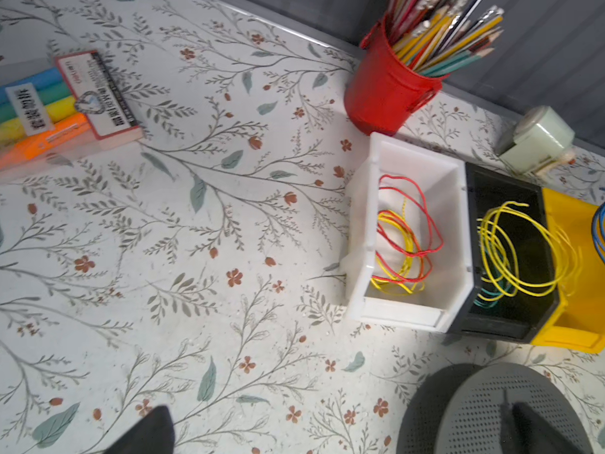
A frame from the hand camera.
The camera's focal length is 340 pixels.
**Question:** If the red cup were moved to the opposite side of the gripper, would it then be to the left of the gripper from the camera's view?
**Answer:** yes

**Question:** Would the red cup survive a crop that discards everything to the left of the gripper?
**Answer:** yes

